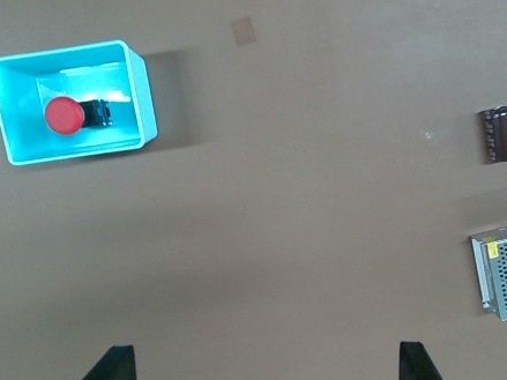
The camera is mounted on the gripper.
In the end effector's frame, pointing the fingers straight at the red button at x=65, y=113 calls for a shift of 22.3 cm to the left and 10.9 cm up.
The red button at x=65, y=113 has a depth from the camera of 44.5 cm.
